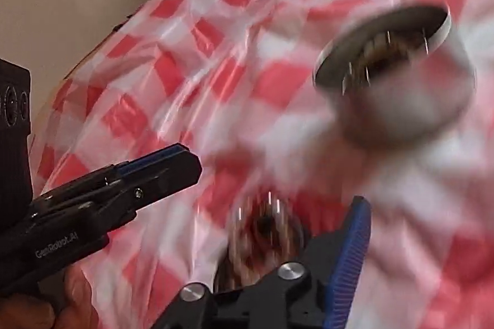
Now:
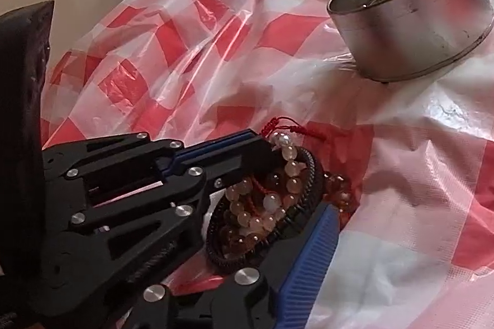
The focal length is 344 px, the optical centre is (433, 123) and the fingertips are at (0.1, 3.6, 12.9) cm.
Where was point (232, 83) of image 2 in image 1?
[228, 135]
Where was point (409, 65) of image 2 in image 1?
[391, 136]
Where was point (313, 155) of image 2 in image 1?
[302, 224]
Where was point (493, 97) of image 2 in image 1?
[464, 186]
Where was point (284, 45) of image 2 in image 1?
[276, 98]
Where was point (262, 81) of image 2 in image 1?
[256, 139]
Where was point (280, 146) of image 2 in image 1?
[273, 215]
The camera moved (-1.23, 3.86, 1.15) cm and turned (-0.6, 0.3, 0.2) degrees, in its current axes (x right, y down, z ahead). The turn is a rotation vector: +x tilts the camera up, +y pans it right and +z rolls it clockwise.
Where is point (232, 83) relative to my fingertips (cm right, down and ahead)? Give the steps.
Same point in image 1: (228, 135)
Lens distortion: too large to triangulate
Depth ≈ 24.3 cm
Right of the camera ≈ -16.3 cm
Down from the camera ≈ -3.2 cm
From the fingertips = (right, down, depth) − fingertips = (-16.3, -3.2, 24.3) − (0.1, 3.6, 12.9) = (-16.4, -6.8, 11.4) cm
Between the fingers? no
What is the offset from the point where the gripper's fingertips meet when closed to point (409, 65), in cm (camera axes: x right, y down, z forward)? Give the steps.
Same point in image 1: (391, 136)
Lens distortion: small
Without the rotation = (391, 136) rotated by (0.6, -0.3, -0.2) degrees = (389, 133)
Disparity in y = 133 − 65 = 68 px
Pixels from centre = 133 − 123 = 10 px
Depth = (focal length × move down − pixels from centre × move ahead) / disparity = (344 × 3.86 − 10 × 1.15) / 68 = (1327.84 − 11.5) / 68 = 1316.34 / 68 = 19.4 cm
Right of the camera = (x − centre x) × depth / focal length = (409 − 433) × 19.4 / 344 = -1.4 cm
Down from the camera = (y − centre y) × depth / focal length = (65 − 123) × 19.4 / 344 = -3.3 cm
From the fingertips = (right, down, depth) − fingertips = (-1.4, -3.3, 19.4) − (0.1, 3.6, 12.9) = (-1.5, -6.9, 6.5) cm
Between the fingers? no
